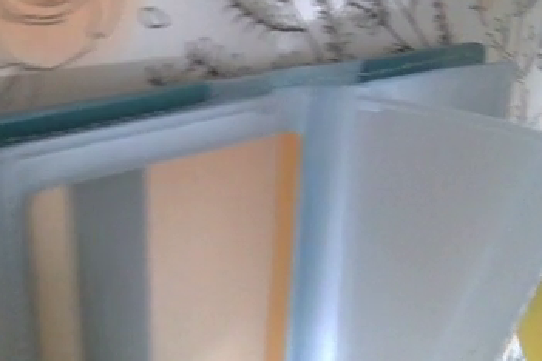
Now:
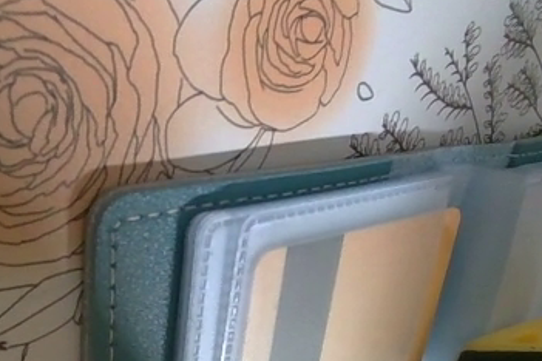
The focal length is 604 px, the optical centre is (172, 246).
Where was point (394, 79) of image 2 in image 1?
[190, 2]
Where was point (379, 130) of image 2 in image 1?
[183, 60]
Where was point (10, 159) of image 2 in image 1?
out of view
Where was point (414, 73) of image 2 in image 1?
out of view
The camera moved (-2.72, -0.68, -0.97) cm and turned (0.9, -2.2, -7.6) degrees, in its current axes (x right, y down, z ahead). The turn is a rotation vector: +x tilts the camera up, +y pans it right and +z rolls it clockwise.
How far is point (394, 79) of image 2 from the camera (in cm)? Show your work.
Same point in image 1: (190, 2)
Lens distortion: small
With the camera's turn undone = (190, 2) rotated by (-0.9, 2.2, 7.6) degrees = (244, 18)
Disparity in x = 244 - 394 = -150 px
Pixels from centre = 244 - 172 = 72 px
Depth = (focal length * move right - pixels from centre * move ahead) / disparity = (604 * (-2.72) - 72 * (-0.97)) / (-150) = (-1642.88 - (-69.84)) / (-150) = -1573.04 / (-150) = 10.5 cm
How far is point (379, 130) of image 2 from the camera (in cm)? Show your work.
Same point in image 1: (183, 60)
Lens distortion: small
With the camera's turn undone = (183, 60) rotated by (-0.9, 2.2, 7.6) degrees = (230, 75)
Disparity in x = 230 - 379 = -149 px
Pixels from centre = 230 - 172 = 58 px
Depth = (focal length * move right - pixels from centre * move ahead) / disparity = (604 * (-2.72) - 58 * (-0.97)) / (-149) = (-1642.88 - (-56.26)) / (-149) = -1586.62 / (-149) = 10.6 cm
